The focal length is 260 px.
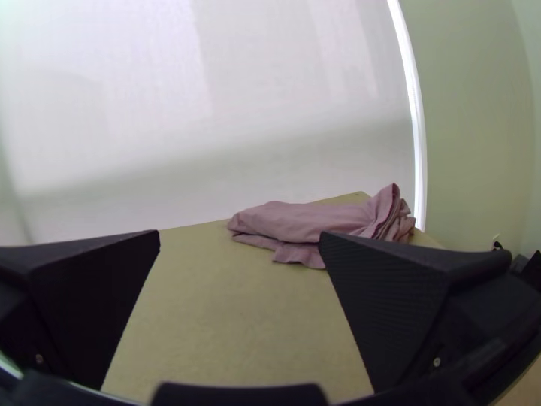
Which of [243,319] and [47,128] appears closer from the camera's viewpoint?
[243,319]

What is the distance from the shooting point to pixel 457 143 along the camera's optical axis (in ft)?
1.824

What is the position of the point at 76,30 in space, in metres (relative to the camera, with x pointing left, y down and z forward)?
(0.527, -0.464, 0.436)

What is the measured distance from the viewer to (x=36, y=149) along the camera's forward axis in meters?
0.522

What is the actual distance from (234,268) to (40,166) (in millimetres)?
678

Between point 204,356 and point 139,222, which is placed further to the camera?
point 139,222

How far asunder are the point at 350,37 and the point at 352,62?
0.071m

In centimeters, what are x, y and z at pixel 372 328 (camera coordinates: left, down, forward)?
(-3.3, 4.0, 7.1)

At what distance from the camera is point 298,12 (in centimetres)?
51.9

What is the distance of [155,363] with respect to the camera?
207 millimetres

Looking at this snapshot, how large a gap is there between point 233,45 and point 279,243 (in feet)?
1.529

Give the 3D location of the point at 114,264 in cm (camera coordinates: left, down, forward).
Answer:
(4.7, 2.0, 6.8)

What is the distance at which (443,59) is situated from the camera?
491mm

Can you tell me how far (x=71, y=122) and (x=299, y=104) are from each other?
616mm

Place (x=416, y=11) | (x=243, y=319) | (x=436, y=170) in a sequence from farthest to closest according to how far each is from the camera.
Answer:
(x=436, y=170) → (x=416, y=11) → (x=243, y=319)

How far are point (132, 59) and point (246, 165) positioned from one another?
1.317 ft

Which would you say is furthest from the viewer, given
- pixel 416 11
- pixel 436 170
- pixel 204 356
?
pixel 436 170

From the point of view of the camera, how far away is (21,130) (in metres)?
0.490

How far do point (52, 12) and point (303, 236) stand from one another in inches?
35.89

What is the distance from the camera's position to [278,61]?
0.557 meters

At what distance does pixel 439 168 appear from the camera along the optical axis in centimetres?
64.4

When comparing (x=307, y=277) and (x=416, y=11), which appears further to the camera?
(x=416, y=11)

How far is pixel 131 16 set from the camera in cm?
45.8
